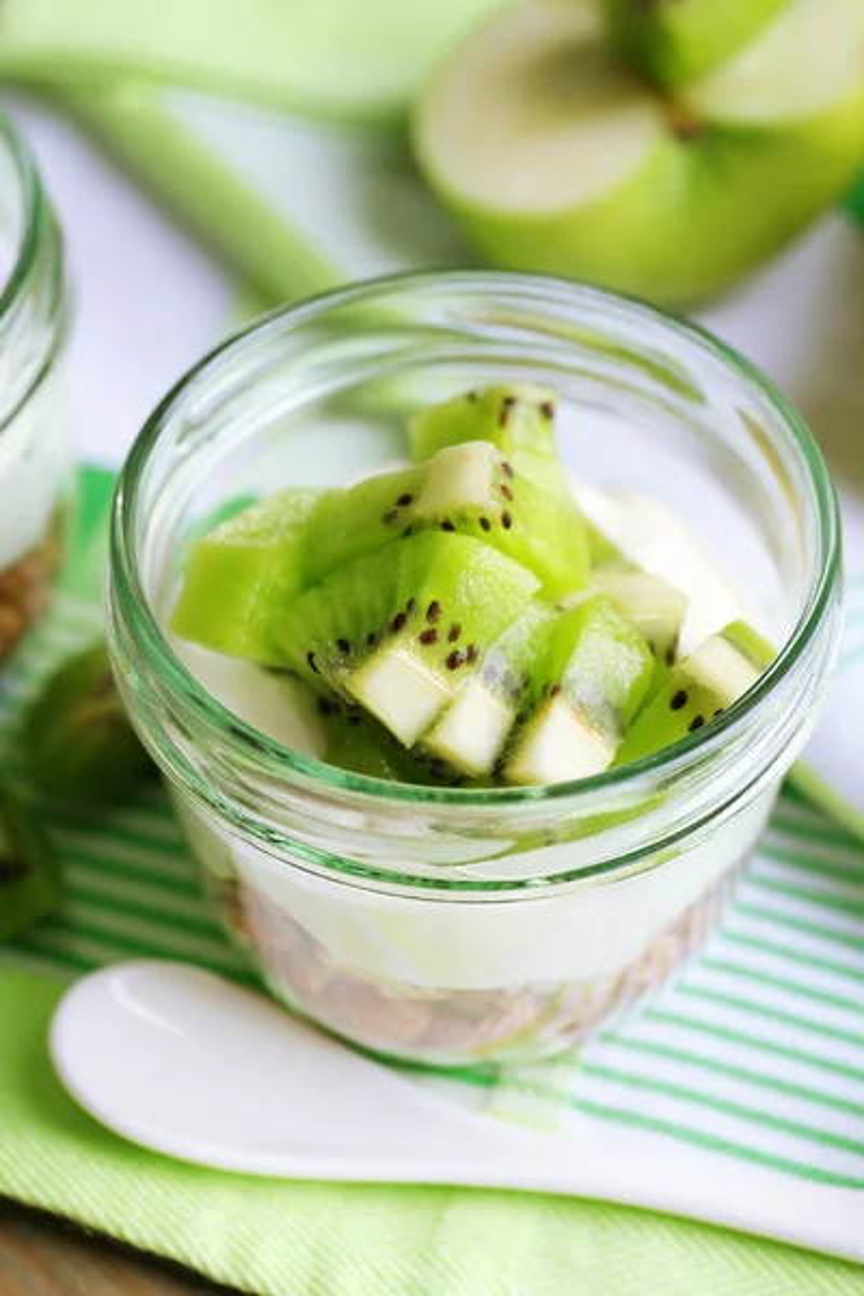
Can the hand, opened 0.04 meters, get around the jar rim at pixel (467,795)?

No.

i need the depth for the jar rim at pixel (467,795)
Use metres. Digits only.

0.267

